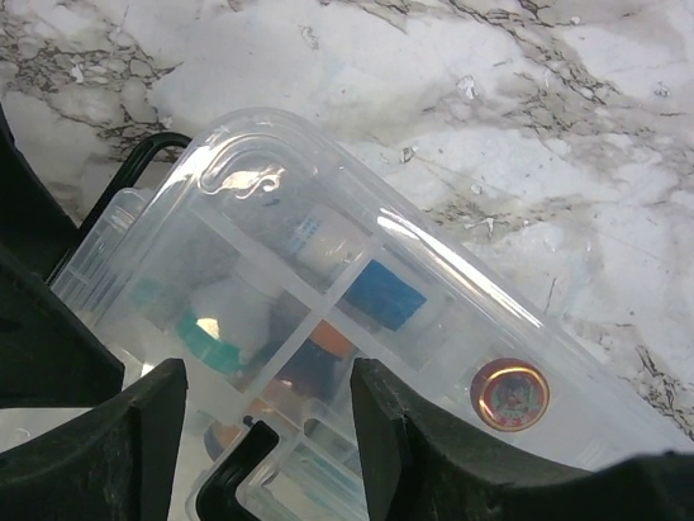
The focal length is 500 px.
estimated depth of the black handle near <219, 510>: 6.4 in
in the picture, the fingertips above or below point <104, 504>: Above
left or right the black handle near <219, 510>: Left
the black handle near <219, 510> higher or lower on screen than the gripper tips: Lower
